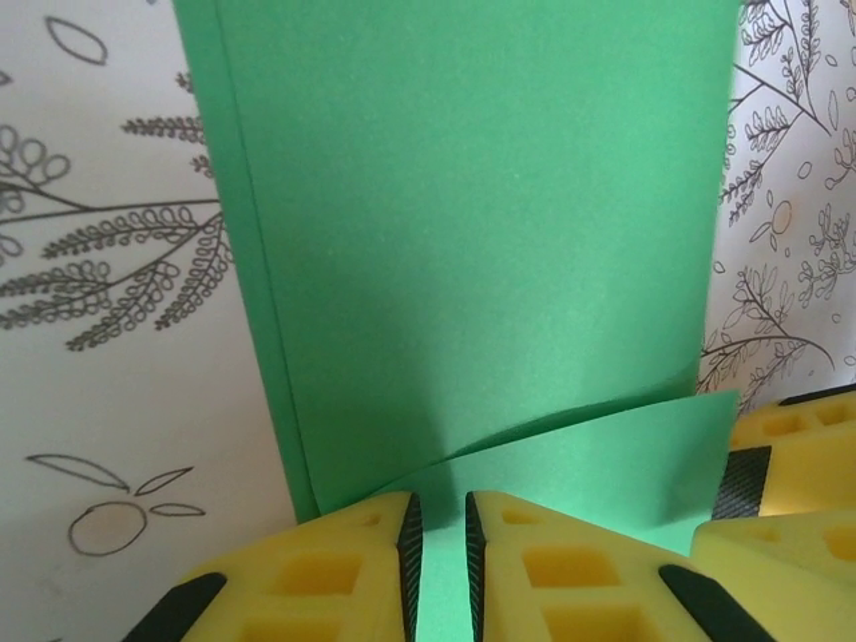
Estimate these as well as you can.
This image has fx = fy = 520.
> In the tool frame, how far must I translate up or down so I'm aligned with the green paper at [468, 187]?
2.2 in up.
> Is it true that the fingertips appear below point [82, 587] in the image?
No.
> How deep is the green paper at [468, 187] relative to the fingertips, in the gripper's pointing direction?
0.5 in.
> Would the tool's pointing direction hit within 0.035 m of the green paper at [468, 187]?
No.
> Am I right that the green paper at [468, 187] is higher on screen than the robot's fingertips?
Yes.
